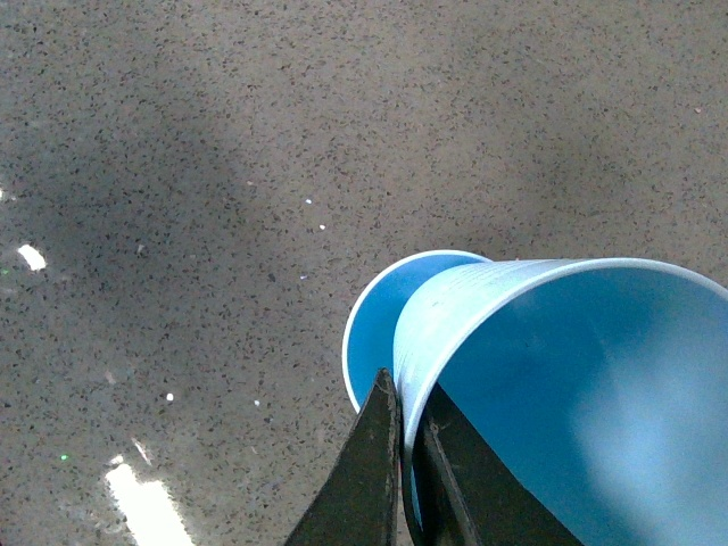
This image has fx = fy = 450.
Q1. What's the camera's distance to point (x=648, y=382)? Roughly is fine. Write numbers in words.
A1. Twelve centimetres.

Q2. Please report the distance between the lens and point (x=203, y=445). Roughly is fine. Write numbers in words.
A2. Twenty-two centimetres.

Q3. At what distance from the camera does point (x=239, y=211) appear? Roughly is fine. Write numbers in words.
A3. Twenty-four centimetres.

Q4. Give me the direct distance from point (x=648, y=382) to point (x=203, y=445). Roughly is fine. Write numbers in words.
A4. Twenty centimetres.

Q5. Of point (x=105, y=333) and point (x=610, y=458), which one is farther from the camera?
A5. Point (x=105, y=333).

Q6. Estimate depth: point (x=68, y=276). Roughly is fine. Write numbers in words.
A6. Twenty-three centimetres.

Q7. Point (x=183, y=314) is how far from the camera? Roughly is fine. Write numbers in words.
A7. Twenty-three centimetres.

